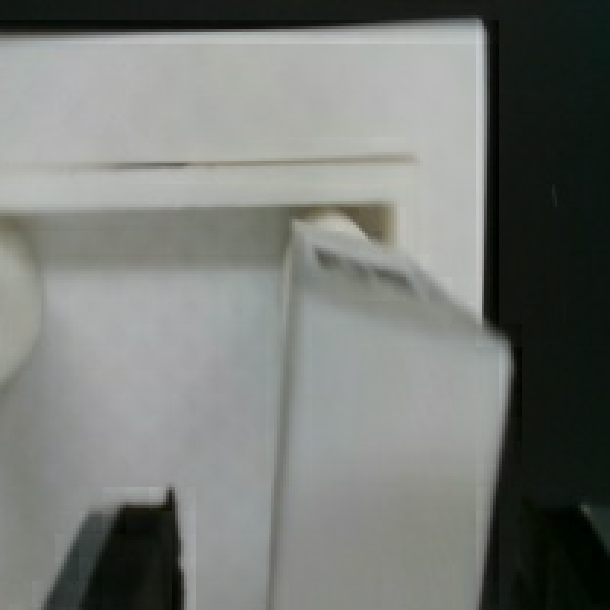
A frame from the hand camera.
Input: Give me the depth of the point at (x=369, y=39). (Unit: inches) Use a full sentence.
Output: The distance between the lens and the point at (x=369, y=39) is 5.3 in.
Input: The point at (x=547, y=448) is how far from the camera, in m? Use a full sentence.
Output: Seen from the camera, the point at (x=547, y=448) lies at a depth of 0.184 m.
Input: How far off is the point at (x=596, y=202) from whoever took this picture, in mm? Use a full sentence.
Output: The estimated depth of the point at (x=596, y=202) from the camera is 174 mm.
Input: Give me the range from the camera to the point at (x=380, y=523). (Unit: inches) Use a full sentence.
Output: The camera is separated from the point at (x=380, y=523) by 2.8 in.
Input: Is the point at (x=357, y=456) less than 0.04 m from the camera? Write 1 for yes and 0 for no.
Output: 0
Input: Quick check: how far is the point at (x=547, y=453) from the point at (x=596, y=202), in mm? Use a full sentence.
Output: The distance from the point at (x=547, y=453) to the point at (x=596, y=202) is 58 mm.
